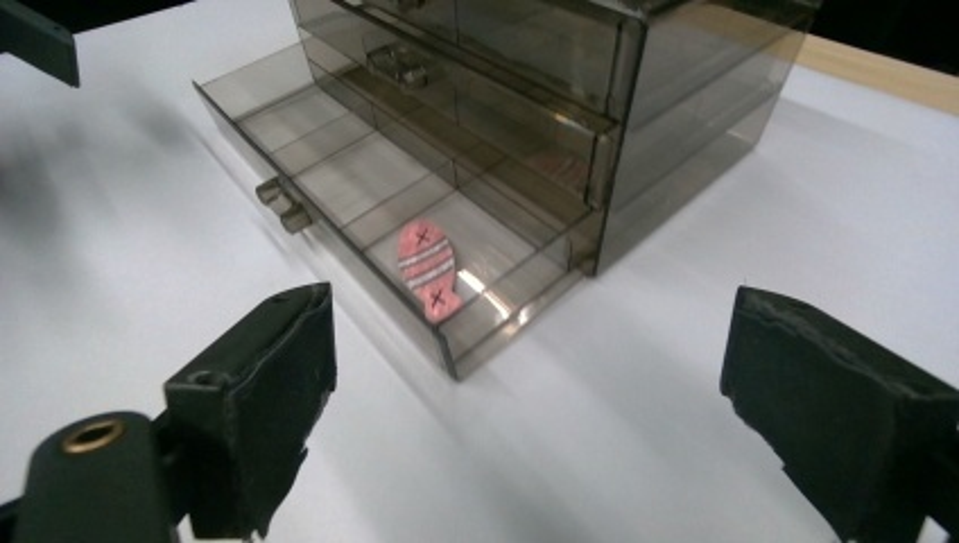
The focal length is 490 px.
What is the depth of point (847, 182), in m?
0.232
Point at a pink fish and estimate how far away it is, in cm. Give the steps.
Position in the image: (428, 265)
Opposite edges: (404, 274), (453, 267)
Size in the image = √((453 − 404)² + (274 − 267)²) = 49 px
Physical size ≈ 2.1 cm
Depth = focal length × physical size / size in the image = 490 × 2.1 / 49 = 21.0 cm
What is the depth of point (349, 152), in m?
0.268
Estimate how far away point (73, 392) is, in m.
0.182
